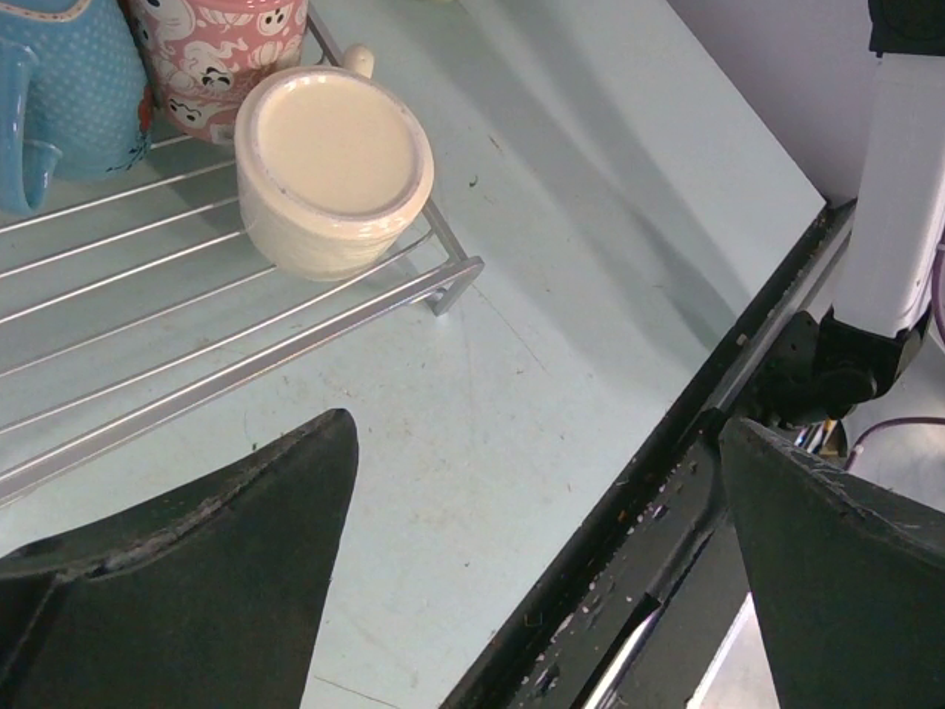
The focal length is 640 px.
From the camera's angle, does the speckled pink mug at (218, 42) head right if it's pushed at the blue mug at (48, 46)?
no
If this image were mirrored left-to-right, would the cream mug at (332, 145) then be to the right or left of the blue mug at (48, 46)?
left
